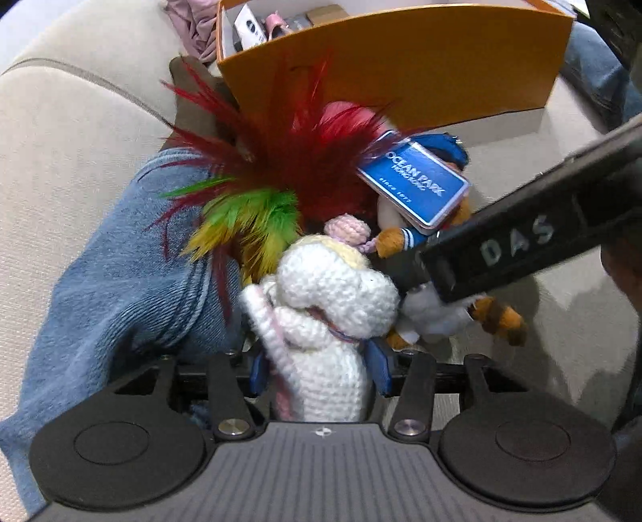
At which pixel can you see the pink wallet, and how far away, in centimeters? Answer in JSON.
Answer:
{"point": null, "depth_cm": null}
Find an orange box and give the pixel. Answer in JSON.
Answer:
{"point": [401, 68]}
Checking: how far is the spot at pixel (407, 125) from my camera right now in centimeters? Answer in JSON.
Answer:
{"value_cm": 21.5}
